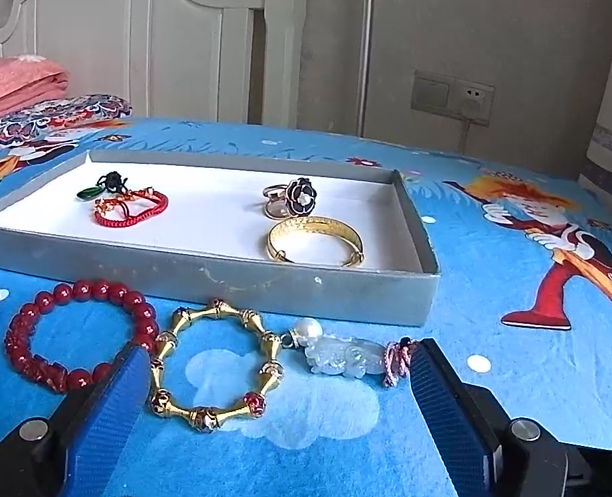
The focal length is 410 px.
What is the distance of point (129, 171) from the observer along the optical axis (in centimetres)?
35.0

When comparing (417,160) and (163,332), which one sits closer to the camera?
(163,332)

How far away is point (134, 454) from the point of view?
0.128 meters

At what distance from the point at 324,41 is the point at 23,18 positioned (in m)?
1.246

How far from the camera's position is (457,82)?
2.575 feet

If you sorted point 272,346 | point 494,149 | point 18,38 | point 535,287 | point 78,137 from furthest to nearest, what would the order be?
point 18,38 > point 494,149 > point 78,137 > point 535,287 > point 272,346

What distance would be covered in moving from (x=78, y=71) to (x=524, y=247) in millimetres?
1358

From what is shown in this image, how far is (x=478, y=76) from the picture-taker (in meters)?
0.762

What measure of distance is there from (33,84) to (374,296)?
4.330 feet

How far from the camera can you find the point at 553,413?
156 mm

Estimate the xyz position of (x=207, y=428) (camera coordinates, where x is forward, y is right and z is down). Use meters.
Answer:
(0.140, -0.036, 0.068)

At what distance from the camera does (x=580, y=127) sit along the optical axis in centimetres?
70.7

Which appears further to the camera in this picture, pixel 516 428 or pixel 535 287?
pixel 535 287

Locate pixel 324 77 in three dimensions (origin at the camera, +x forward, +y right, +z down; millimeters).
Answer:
(891, 46, -394)

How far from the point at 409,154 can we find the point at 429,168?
0.050m

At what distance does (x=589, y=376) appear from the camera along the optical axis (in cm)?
17.7

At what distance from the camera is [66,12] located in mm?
1039

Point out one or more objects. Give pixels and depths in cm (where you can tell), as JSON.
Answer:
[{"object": "dark red bead bracelet", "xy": [80, 336]}, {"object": "red cord bracelet", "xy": [133, 206]}, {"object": "flower ring", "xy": [296, 196]}, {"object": "grey tray", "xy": [213, 279], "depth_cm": 20.2}, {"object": "gold link bracelet", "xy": [213, 369]}, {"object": "green-stone knot charm", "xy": [103, 186], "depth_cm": 33.3}]
